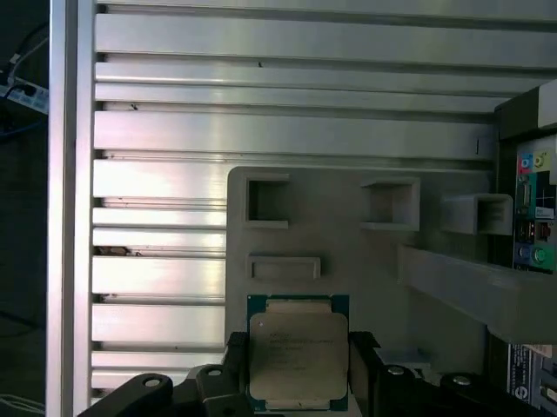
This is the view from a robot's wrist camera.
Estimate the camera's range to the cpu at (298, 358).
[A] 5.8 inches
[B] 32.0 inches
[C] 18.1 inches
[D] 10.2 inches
A
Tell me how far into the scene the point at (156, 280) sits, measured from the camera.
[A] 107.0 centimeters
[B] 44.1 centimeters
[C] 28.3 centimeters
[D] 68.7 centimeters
C
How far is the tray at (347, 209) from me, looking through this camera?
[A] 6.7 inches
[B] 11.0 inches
B
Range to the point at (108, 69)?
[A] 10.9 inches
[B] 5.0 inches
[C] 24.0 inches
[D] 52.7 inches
A
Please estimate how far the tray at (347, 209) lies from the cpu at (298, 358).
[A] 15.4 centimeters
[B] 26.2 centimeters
A
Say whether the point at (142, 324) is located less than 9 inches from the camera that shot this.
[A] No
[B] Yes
A
